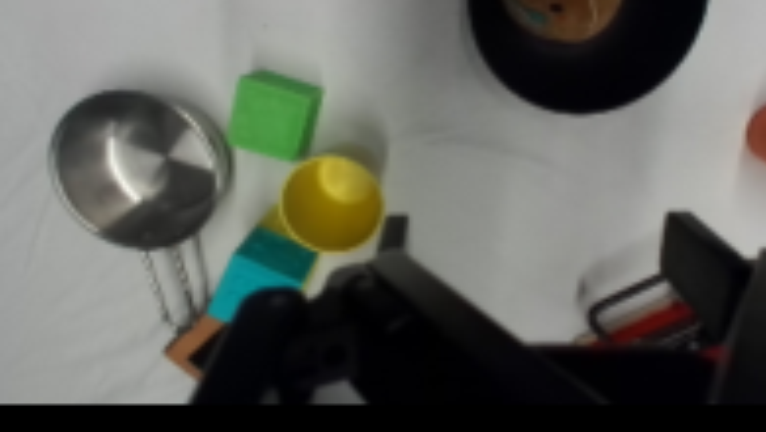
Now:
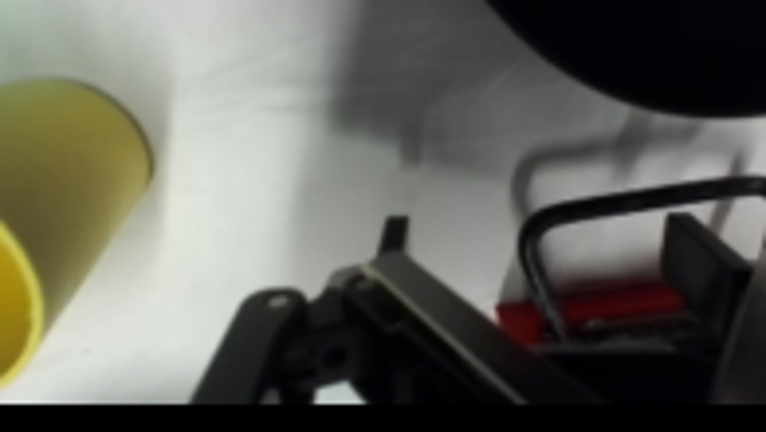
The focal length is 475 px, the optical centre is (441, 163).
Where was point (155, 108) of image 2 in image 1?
[381, 149]
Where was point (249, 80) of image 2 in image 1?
[417, 132]
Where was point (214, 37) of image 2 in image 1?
[403, 117]
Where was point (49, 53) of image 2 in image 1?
[342, 133]
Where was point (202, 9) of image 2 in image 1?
[398, 107]
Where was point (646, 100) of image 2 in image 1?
[566, 111]
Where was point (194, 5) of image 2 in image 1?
[395, 106]
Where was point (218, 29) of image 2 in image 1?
[404, 114]
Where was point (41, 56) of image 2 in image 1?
[339, 135]
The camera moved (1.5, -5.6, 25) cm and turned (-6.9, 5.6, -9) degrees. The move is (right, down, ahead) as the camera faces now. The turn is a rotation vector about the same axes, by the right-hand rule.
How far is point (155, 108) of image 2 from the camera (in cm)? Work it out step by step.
Match in image 1: (381, 149)
Lens distortion: small
Corrected for the turn = (381, 149) rotated by (6.9, -5.6, 9) degrees = (340, 77)
Disparity in x = 340 − 155 = 185 px
Pixels from centre = 340 − 441 = -101 px
Depth = (focal length × move right − pixels from centre × move ahead) ÷ disparity = (475 × 1.5 − (-101) × 25) ÷ 185 = (712.5 − (-2525)) ÷ 185 = 3237.5 ÷ 185 = 17.5 cm
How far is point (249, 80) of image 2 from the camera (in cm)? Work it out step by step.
Match in image 1: (417, 132)
Lens distortion: small
Corrected for the turn = (417, 132) rotated by (6.9, -5.6, 9) degrees = (379, 66)
Disparity in x = 379 − 249 = 130 px
Pixels from centre = 379 − 441 = -62 px
Depth = (focal length × move right − pixels from centre × move ahead) ÷ disparity = (475 × 1.5 − (-62) × 25) ÷ 130 = (712.5 − (-1550)) ÷ 130 = 2262.5 ÷ 130 = 17.4 cm
